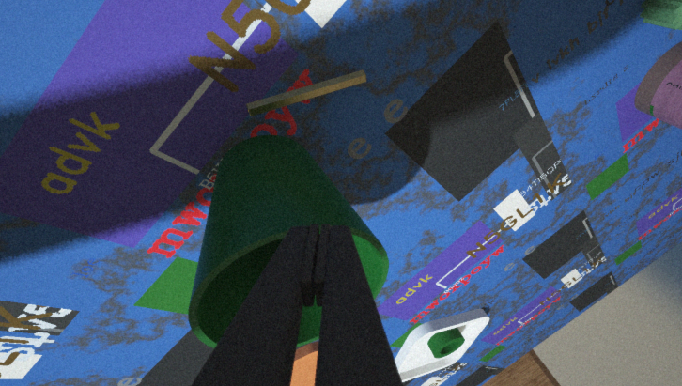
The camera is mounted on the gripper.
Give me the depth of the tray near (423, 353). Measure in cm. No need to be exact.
51
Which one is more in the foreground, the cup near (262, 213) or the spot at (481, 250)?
cup near (262, 213)
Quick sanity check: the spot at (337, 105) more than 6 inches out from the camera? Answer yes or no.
yes
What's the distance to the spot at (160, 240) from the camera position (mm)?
217
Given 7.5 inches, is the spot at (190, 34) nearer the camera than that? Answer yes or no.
yes
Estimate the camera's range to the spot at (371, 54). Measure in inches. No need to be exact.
7
